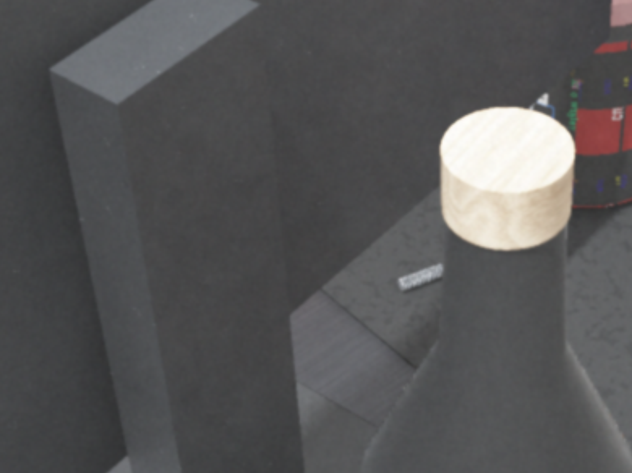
[request] At what distance from the camera does pixel <624, 29> appear? Give it in cm. Return JSON.
[reply] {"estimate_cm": 74.9}
[request] At what distance from the camera does pixel <99, 378> appear? Give it in cm. Return JSON.
[reply] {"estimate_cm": 53.1}
[request] At what distance from the camera does pixel <621, 209> appear? Give it in cm. Return JSON.
[reply] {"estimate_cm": 81.9}
